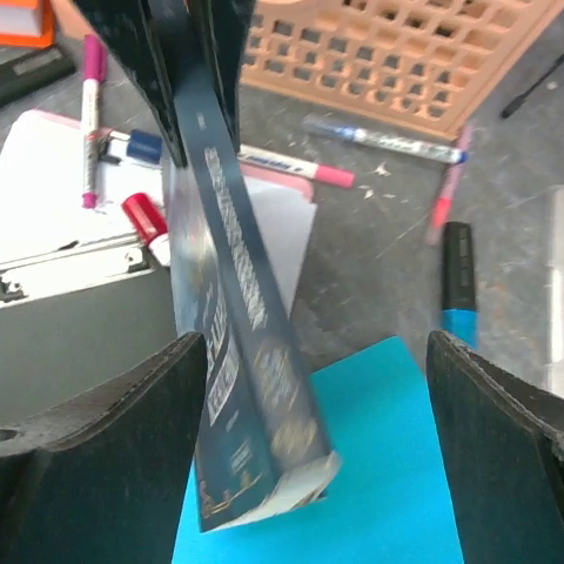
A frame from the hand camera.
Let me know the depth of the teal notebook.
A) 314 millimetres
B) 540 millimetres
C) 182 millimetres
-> A
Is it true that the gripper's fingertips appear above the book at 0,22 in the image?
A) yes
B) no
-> B
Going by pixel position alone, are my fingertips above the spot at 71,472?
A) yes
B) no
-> A
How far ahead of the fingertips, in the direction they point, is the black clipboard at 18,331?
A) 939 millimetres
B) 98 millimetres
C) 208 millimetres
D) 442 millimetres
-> B
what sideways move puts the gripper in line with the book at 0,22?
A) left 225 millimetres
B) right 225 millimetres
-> A
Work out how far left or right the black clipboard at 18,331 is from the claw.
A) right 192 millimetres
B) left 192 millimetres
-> B
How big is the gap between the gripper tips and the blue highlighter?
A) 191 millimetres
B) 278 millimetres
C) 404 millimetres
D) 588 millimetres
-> B
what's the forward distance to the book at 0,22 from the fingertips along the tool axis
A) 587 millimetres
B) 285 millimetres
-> B
